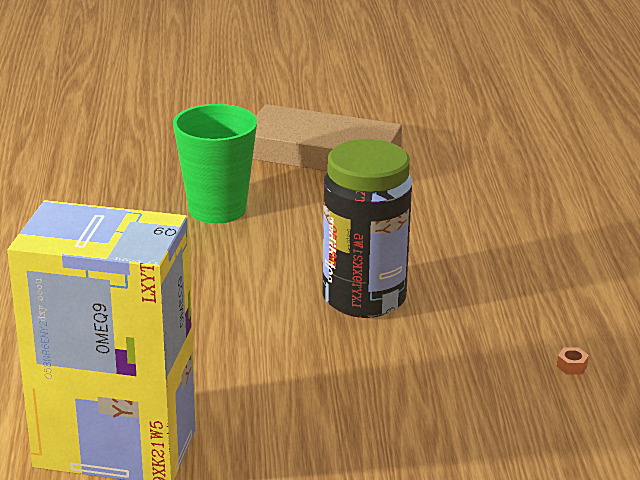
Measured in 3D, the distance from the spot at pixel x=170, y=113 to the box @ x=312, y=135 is 16.8 cm.
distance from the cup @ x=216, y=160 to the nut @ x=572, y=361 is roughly 33.6 cm
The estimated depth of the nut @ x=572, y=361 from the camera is 101.4 cm.
